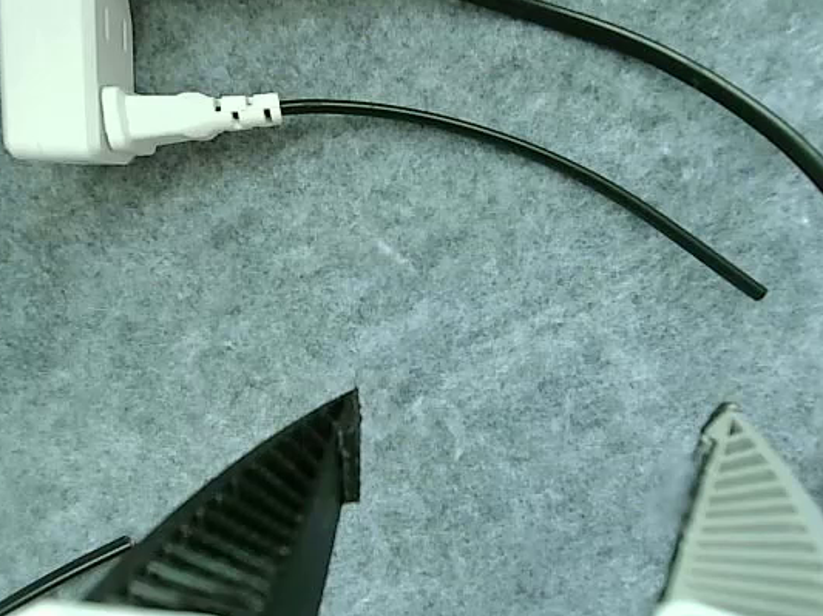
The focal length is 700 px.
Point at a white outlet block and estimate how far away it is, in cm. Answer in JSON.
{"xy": [59, 51], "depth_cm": 14.9}
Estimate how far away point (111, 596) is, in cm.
8.0
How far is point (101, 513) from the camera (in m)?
0.205
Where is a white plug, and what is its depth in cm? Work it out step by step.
Location: (187, 110)
Edge pixels: (104, 120), (258, 127)
Span in pixels = sqrt((258 - 104)^2 + (127 - 120)^2) = 154 px
Physical span ≈ 3.4 cm
Distance = focal length * physical span / span in pixels = 700 * 3.4 / 154 = 15.5 cm
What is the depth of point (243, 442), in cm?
19.7
